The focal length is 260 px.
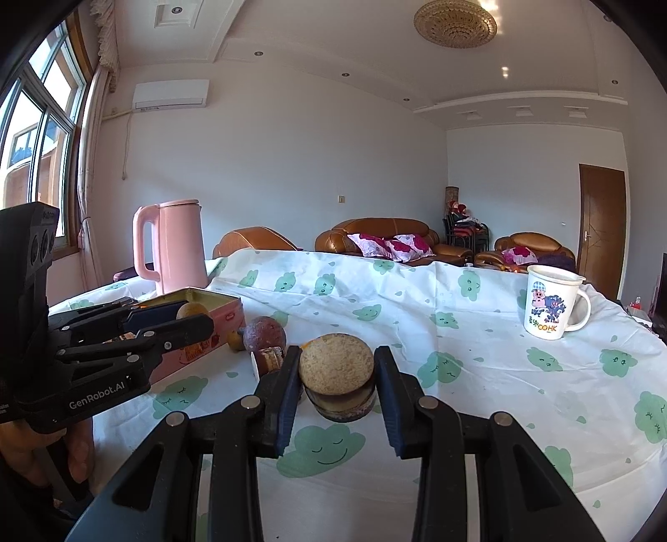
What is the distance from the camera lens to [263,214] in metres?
2.567

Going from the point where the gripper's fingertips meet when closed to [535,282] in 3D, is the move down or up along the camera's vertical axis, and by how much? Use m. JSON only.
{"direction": "up", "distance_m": 0.044}

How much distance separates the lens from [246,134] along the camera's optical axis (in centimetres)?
223.4

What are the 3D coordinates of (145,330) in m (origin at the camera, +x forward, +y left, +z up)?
(0.118, 0.112, -0.025)

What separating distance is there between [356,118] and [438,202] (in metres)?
2.152

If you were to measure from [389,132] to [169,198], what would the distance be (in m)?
3.111

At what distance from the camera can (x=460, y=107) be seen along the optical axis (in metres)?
2.940

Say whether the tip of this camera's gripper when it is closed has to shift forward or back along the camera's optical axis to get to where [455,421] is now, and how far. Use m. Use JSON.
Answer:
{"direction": "back", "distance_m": 0.067}

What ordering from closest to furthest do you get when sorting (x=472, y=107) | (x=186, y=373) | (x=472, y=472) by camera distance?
(x=472, y=472), (x=186, y=373), (x=472, y=107)

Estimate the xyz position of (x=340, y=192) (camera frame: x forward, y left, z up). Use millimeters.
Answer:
(3046, -50, 1178)

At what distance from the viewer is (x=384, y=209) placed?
3490 millimetres

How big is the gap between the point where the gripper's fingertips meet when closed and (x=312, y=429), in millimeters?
90

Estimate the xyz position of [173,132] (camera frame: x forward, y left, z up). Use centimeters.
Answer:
(178.6, 160.1, 152.1)

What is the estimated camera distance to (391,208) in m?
3.561

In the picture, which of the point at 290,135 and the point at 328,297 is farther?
the point at 290,135

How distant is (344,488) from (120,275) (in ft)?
7.030

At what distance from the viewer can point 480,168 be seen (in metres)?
3.666

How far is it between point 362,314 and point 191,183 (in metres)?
2.438

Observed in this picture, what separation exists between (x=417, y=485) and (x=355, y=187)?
3361 mm

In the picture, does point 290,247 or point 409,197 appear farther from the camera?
point 409,197

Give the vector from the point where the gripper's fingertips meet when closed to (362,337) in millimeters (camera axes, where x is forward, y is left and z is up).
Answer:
(197, -33, -28)

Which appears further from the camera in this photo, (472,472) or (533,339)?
(533,339)

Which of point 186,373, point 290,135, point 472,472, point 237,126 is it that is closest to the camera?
point 472,472

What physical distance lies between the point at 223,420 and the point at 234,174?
8.902 ft

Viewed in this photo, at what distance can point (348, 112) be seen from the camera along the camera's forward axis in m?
2.834

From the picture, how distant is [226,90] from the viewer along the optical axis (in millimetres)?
1939

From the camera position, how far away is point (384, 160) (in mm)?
3327
